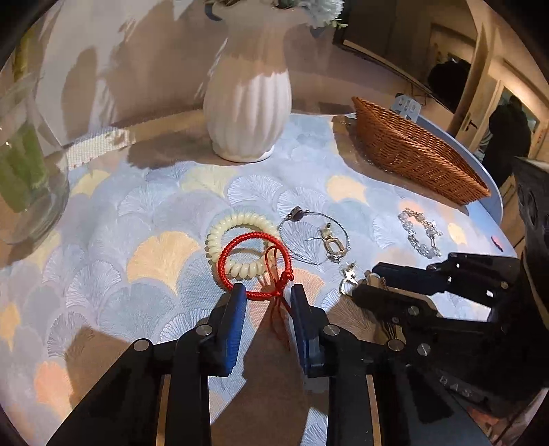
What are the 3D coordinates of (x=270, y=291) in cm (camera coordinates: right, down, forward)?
(0.0, 3.7, 13.6)

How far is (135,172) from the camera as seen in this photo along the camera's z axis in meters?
0.19

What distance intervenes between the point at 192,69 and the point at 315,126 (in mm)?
212

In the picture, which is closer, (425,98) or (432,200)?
(432,200)

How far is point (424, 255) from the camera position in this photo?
6.96 inches

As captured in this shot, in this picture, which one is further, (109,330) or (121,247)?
(121,247)

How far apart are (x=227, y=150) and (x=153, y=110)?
15.1 cm

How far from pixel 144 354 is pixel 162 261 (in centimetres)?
8.4

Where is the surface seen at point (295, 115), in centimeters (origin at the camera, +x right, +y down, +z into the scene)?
(4.0, -19.3, 30.3)

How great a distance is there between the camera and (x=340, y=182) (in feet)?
0.74

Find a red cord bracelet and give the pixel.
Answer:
[254, 264]

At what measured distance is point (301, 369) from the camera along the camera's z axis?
10.7cm

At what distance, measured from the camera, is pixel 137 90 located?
19.4 centimetres

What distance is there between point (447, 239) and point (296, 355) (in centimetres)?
23.8

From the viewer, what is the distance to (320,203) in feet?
0.65

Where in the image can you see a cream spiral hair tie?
(215, 239)

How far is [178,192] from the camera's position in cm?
18.0

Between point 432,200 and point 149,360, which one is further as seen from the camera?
point 432,200

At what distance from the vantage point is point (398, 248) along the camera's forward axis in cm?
17.7
